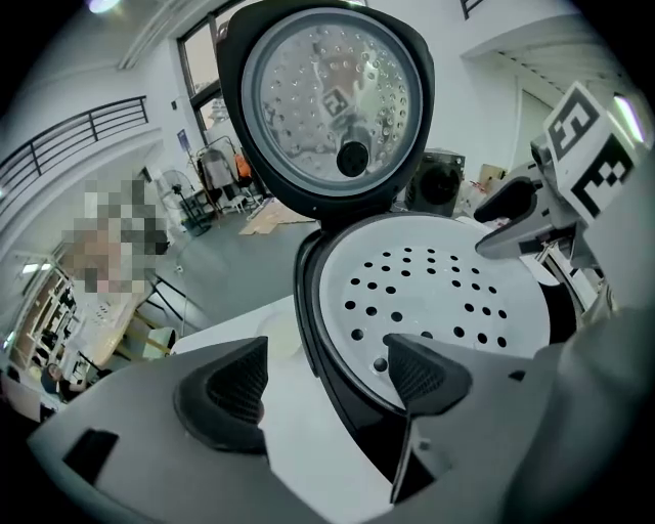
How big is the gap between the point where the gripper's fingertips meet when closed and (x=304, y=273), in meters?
0.076

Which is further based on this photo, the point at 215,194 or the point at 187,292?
the point at 215,194

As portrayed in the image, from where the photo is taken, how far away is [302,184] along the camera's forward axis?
168 millimetres

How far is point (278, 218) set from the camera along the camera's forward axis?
7.798 ft

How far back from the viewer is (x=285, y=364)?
0.255 metres

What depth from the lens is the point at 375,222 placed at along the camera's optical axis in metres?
0.147

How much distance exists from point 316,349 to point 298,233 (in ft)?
6.542

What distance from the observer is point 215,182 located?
7.923 feet

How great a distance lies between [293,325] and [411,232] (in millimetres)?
246

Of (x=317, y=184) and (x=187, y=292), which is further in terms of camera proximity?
(x=187, y=292)

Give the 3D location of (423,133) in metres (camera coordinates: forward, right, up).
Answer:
(0.168, 0.139, 0.190)

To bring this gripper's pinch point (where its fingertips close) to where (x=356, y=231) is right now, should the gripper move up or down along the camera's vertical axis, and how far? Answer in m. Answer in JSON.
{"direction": "up", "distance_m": 0.081}

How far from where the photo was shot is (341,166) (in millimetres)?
179

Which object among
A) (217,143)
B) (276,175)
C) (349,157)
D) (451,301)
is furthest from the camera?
(217,143)

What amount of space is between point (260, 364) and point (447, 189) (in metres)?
2.318

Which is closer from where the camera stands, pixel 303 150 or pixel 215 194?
pixel 303 150

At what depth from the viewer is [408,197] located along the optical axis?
194.0 centimetres

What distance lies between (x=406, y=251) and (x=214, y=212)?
4.116 metres

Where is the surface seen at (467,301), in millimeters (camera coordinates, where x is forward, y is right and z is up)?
(121, 137, -40)

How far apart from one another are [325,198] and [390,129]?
0.439 feet

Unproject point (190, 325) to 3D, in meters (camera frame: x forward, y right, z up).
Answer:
(1.160, -1.370, -0.640)

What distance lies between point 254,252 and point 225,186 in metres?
2.183

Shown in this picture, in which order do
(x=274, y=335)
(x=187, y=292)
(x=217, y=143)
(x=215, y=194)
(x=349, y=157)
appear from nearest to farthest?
(x=349, y=157) < (x=274, y=335) < (x=187, y=292) < (x=217, y=143) < (x=215, y=194)

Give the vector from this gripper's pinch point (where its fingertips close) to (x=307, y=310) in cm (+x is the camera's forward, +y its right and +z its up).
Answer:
(2.4, -2.7, 0.9)

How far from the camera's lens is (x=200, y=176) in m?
2.144

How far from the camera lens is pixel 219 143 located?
2.088 m

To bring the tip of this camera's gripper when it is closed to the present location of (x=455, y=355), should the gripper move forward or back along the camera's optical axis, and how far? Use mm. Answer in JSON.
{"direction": "back", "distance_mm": 65}
